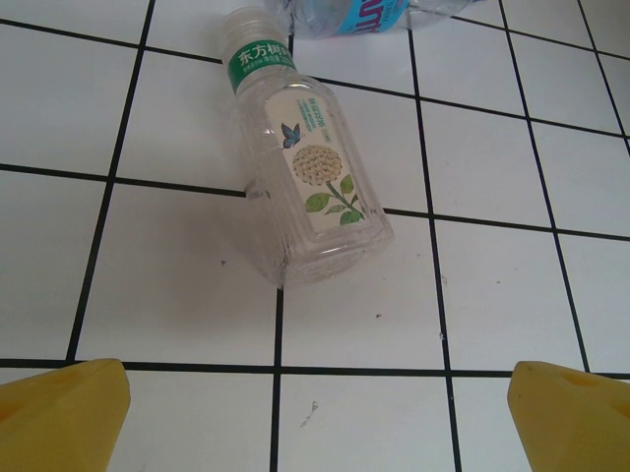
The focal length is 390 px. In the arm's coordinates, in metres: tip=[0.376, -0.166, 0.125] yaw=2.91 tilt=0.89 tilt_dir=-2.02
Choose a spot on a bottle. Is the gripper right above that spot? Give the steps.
Bottle: pixel (318, 215)
Spot straight below the gripper: (257, 392)
Gap right in the picture ≈ 0.016 m
Gap up in the picture ≈ 0.074 m
Picture right, in the arm's axes = (cos(yaw), sin(yaw)) = (cos(2.91), sin(2.91)) = (-0.973, 0.230)
Picture up, in the arm's axes = (-sin(yaw), cos(yaw)) = (-0.230, -0.973)
Move = gap right * picture right + gap up * picture up = 0.016 * (-0.973, 0.230) + 0.074 * (-0.230, -0.973) = (-0.033, -0.068) m
New position = tip + move = (0.376, -0.166) + (-0.033, -0.068) = (0.343, -0.234) m
Length of the move = sqrt((-0.033)^2 + (-0.068)^2) = 0.076 m
Lined up (within 0.02 m)? 0.076 >= 0.02, so no
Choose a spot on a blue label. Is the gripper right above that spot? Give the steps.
Blue label: pixel (368, 15)
Spot straight below the gripper: (257, 392)
Gap right in the picture ≈ 0.056 m
Gap up in the picture ≈ 0.237 m
Picture right, in the arm's axes = (cos(yaw), sin(yaw)) = (cos(2.91), sin(2.91)) = (-0.973, 0.230)
Picture up, in the arm's axes = (-sin(yaw), cos(yaw)) = (-0.230, -0.973)
Move = gap right * picture right + gap up * picture up = 0.056 * (-0.973, 0.230) + 0.237 * (-0.230, -0.973) = (-0.109, -0.218) m
New position = tip + move = (0.376, -0.166) + (-0.109, -0.218) = (0.267, -0.384) m
Length of the move = sqrt((-0.109)^2 + (-0.218)^2) = 0.244 m
Lined up (within 0.02 m)? 0.244 >= 0.02, so no
